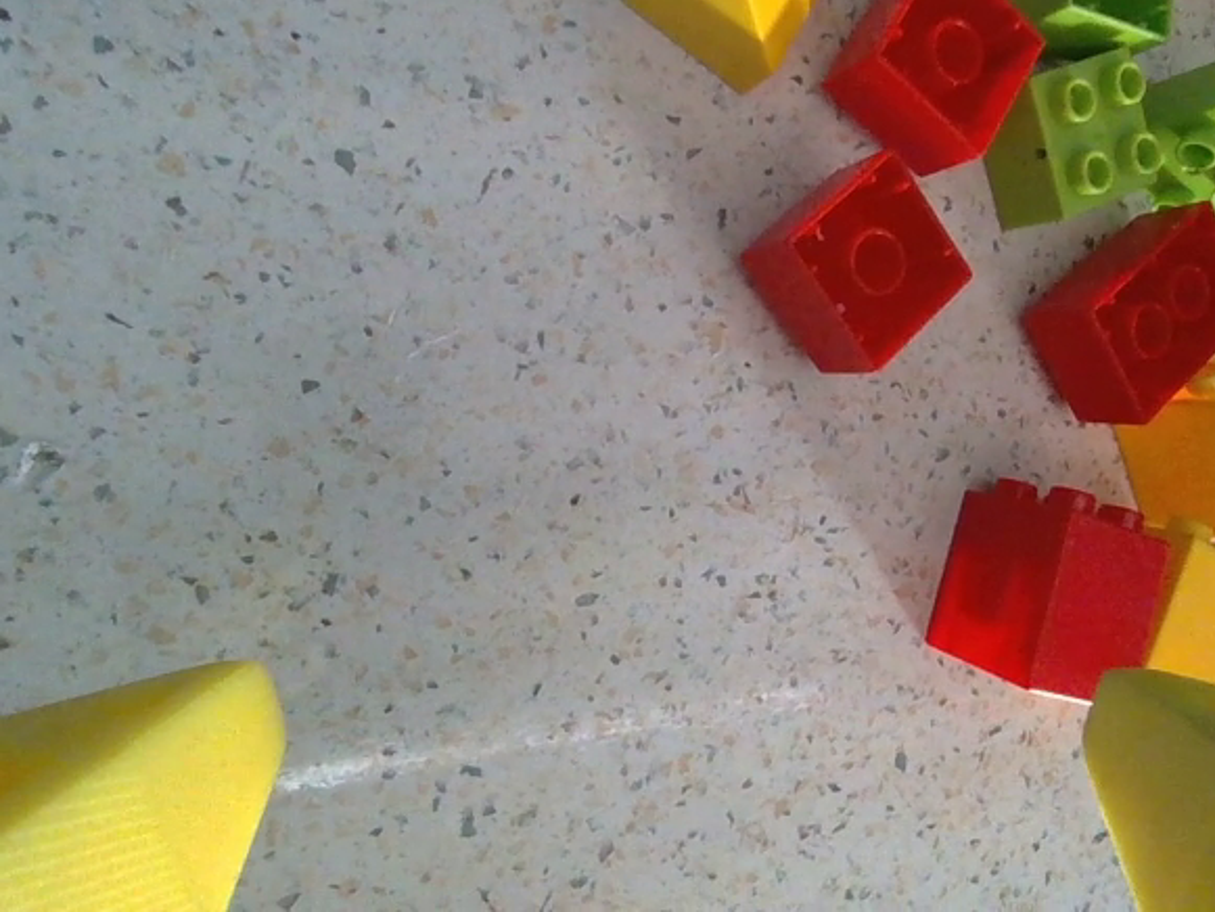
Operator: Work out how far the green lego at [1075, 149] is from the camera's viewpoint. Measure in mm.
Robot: 179 mm.
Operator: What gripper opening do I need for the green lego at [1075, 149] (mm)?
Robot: 36 mm.
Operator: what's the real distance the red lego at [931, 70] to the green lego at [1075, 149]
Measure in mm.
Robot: 43 mm.
